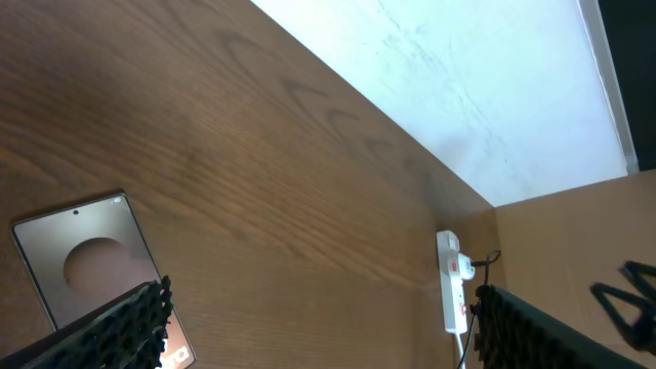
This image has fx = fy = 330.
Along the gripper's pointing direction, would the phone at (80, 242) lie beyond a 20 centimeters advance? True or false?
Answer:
false
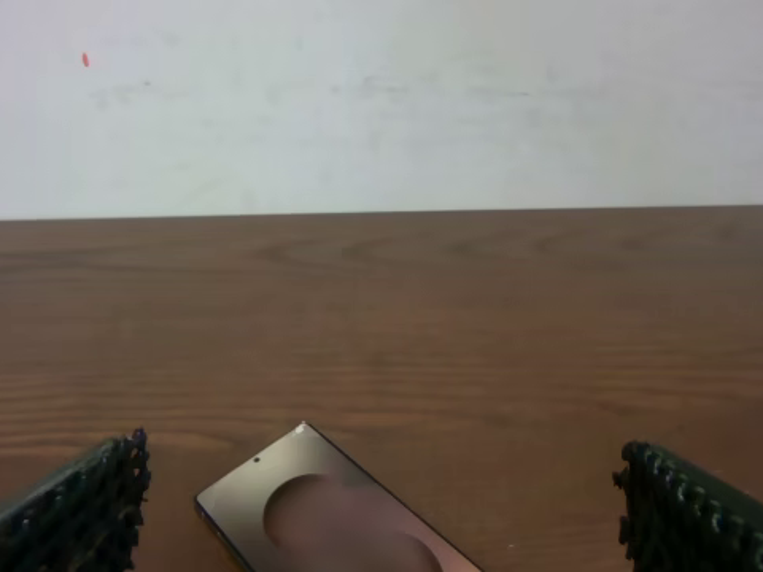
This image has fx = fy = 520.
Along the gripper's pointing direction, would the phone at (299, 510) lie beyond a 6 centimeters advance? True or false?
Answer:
true
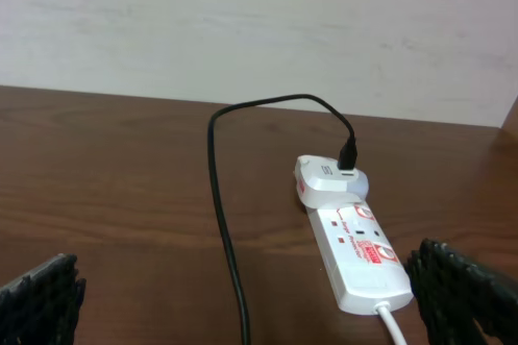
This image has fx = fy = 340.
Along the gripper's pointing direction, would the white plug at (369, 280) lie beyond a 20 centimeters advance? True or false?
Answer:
false
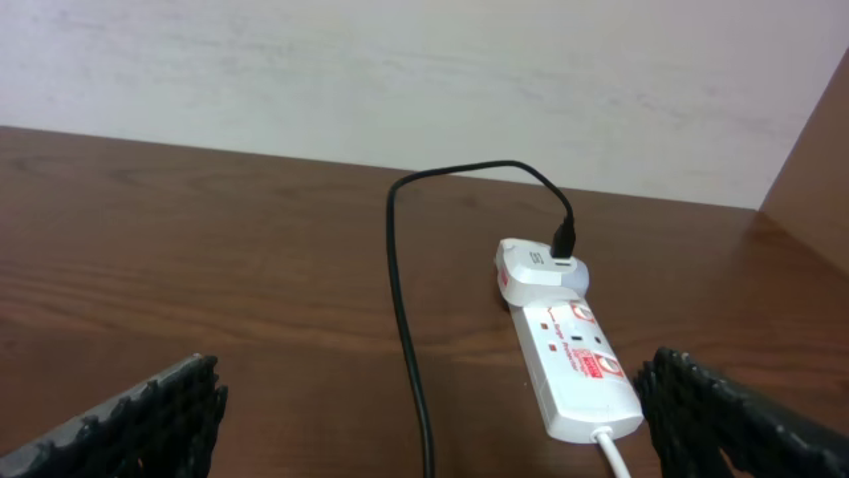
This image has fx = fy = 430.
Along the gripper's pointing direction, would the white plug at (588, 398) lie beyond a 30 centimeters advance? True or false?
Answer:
false
